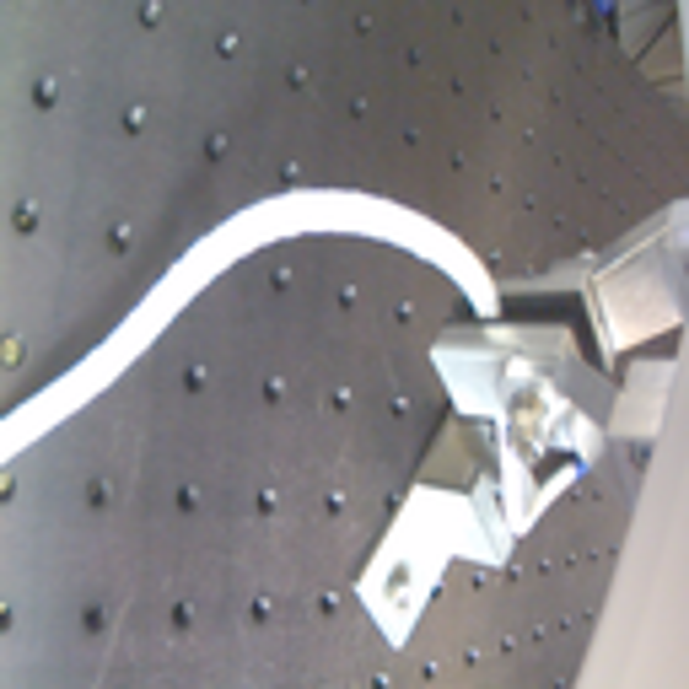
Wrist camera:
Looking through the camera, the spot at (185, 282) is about 12.5 centimetres away.
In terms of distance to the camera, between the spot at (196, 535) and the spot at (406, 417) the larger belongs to the spot at (406, 417).
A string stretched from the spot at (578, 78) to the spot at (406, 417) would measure 19.0 centimetres.
